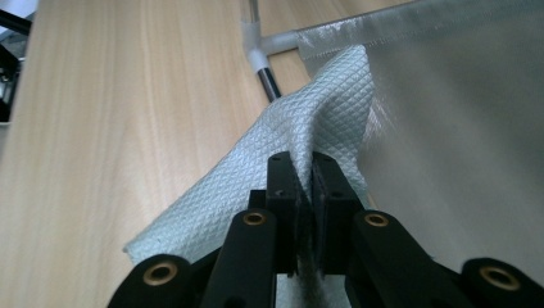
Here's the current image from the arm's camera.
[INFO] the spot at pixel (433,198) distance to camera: 5 inches
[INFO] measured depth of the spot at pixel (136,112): 7 inches
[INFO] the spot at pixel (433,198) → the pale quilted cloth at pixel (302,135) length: 3 inches
